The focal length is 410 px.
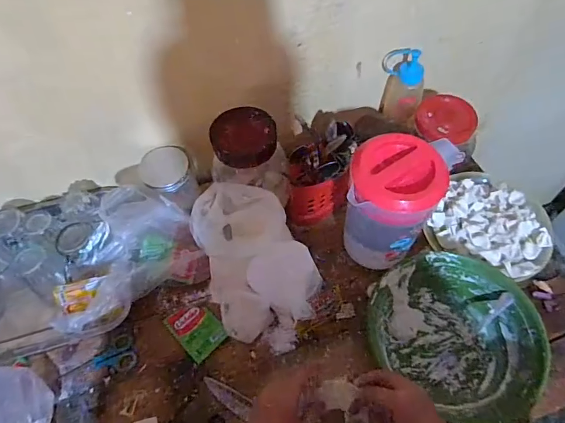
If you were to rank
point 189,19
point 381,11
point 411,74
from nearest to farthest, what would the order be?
1. point 189,19
2. point 381,11
3. point 411,74

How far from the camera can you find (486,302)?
643 millimetres

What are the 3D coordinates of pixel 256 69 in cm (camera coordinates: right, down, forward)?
(-4.3, -23.5, 66.8)

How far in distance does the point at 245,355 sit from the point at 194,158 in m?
0.368

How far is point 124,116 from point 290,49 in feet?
0.973

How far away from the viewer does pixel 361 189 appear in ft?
1.756

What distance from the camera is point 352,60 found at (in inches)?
28.05

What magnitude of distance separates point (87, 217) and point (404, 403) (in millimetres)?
573

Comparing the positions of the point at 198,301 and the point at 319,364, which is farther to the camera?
the point at 198,301

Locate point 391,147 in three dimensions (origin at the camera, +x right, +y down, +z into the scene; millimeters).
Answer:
(145, -85, 539)

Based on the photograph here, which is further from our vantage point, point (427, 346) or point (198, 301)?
point (198, 301)

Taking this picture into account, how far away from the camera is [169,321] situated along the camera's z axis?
2.226 ft

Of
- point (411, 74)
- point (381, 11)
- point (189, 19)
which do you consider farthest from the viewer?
point (411, 74)

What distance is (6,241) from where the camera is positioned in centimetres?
70.8

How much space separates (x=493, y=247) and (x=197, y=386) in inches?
20.83

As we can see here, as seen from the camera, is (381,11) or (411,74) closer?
(381,11)

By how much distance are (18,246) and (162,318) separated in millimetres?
275

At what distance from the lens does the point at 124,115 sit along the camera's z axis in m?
0.681

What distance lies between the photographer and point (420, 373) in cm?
61.5

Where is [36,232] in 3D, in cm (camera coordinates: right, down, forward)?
(-41.4, 3.5, 69.7)

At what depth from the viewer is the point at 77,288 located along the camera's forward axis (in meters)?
0.660

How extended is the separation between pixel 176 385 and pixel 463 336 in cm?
45.4

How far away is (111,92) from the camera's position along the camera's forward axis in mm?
638
